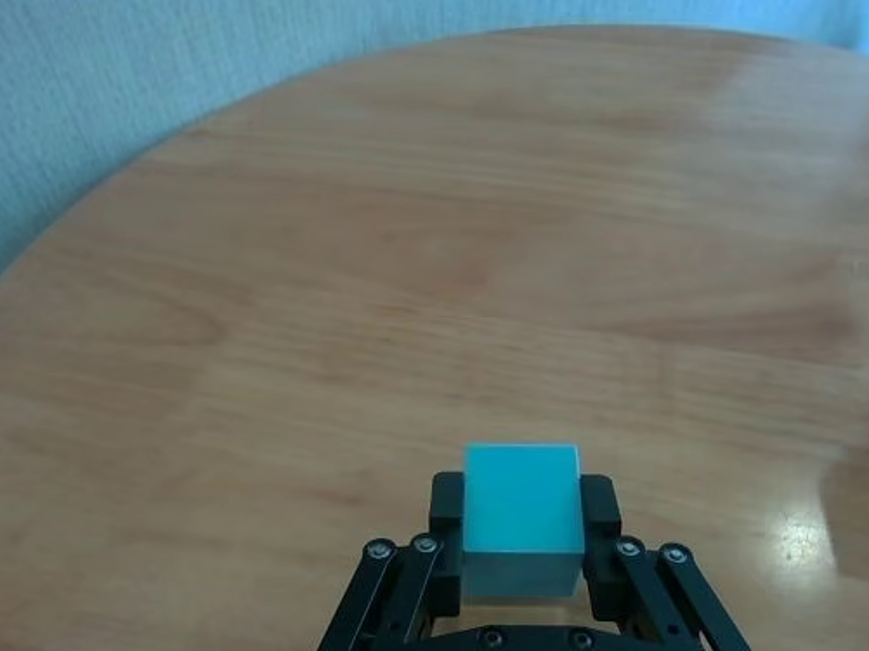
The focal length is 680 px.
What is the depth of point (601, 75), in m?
0.421
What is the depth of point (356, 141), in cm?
36.6
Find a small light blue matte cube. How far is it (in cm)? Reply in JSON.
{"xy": [524, 518], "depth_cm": 16.7}
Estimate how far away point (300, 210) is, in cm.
32.2
